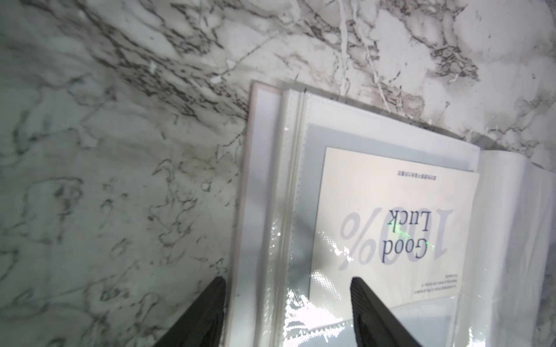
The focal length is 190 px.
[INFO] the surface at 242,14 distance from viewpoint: 85 millimeters
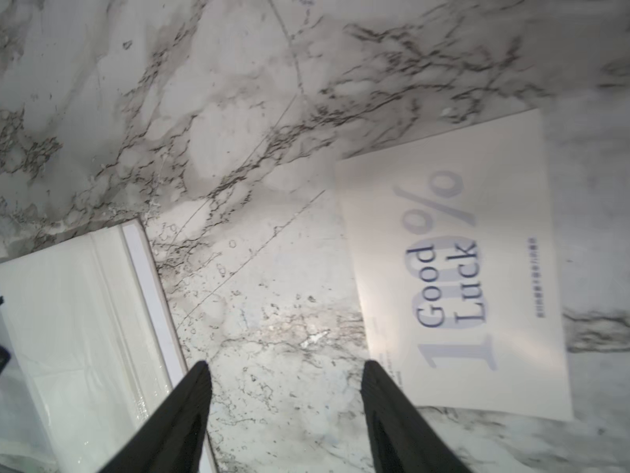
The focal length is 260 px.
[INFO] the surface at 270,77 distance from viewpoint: 154 millimeters
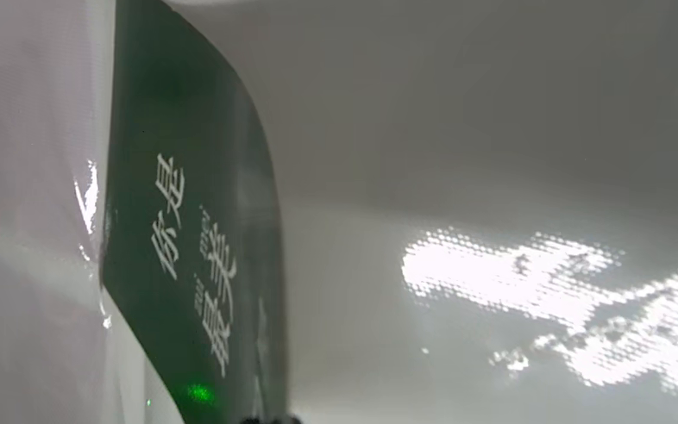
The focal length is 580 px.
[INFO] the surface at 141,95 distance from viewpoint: 146 millimeters
